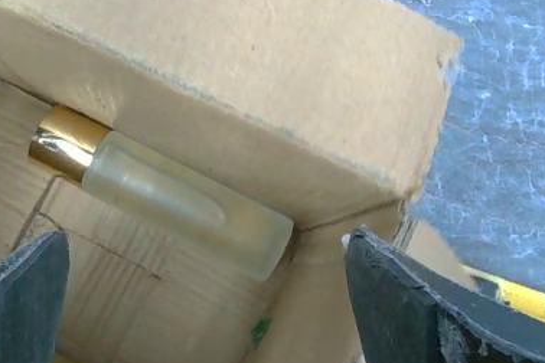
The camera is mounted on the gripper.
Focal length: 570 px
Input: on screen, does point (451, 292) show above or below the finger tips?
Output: In the image, point (451, 292) is below the finger tips.
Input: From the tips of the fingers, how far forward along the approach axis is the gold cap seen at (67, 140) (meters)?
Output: 0.149 meters from the fingertips.
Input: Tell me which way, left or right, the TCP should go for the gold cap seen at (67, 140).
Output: The gold cap seen at (67, 140)? left.
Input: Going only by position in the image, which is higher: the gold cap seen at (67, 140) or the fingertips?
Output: In the image, the gold cap seen at (67, 140) appears higher than the fingertips.
